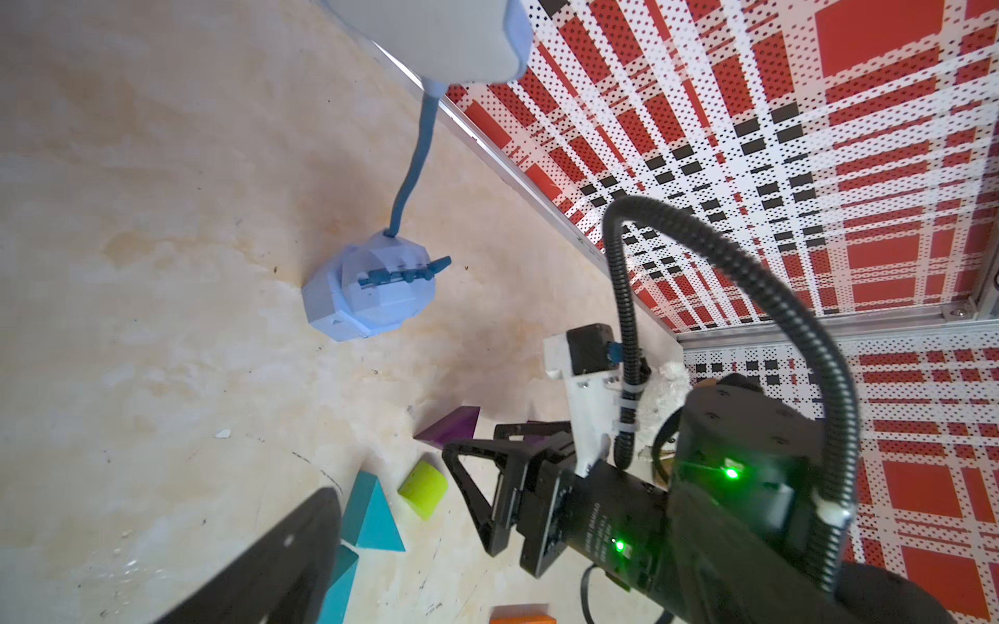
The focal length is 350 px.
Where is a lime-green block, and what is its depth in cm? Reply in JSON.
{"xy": [424, 486], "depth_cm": 28.7}
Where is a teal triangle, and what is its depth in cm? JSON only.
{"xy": [341, 599], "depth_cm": 21.9}
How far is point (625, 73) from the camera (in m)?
0.366
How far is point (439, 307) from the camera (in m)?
0.341
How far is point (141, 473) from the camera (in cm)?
18.6
